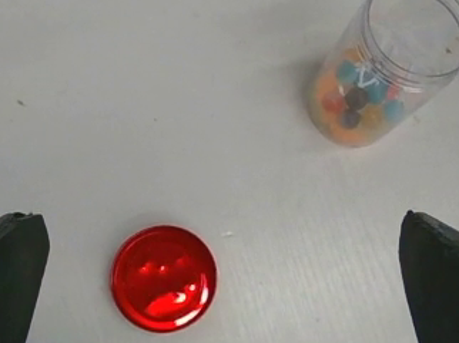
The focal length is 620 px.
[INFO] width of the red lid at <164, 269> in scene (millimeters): 64
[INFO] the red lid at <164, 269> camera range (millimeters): 384
